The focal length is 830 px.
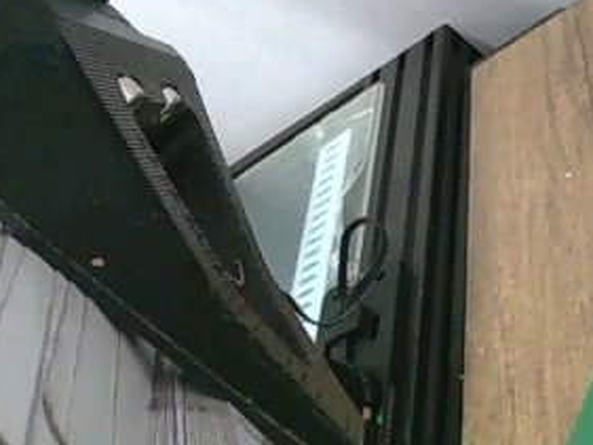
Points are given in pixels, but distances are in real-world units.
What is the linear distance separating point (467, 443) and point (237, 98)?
0.42 metres

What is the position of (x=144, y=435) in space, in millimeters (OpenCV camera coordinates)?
(-17, 25, 100)

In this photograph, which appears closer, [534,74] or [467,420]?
[467,420]

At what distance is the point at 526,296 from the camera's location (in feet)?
1.31

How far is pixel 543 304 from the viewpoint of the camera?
0.39 metres

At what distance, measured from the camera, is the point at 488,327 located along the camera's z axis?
410 mm

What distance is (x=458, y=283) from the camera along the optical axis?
0.45 m

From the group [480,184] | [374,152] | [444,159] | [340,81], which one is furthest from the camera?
[340,81]

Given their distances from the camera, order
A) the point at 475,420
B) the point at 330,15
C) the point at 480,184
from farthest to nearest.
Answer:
the point at 330,15 > the point at 480,184 > the point at 475,420

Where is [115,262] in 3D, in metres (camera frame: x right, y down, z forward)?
(-0.022, 0.005, 0.106)

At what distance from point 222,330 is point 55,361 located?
0.02m

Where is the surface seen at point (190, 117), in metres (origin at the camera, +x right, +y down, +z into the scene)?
(-0.018, -0.019, 0.146)

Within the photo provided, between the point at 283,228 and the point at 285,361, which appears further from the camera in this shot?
the point at 283,228

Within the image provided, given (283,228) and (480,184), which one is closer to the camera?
(480,184)

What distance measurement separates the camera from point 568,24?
47.8 cm

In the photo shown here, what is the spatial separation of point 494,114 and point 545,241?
0.12 meters

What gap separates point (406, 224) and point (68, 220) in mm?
408

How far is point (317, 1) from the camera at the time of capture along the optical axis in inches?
24.22

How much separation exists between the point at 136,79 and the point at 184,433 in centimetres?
5.0

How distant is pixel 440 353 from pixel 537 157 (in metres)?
0.12

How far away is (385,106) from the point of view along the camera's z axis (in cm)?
60.3

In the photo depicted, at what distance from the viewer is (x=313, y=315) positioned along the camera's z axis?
0.54m

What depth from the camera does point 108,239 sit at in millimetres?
105
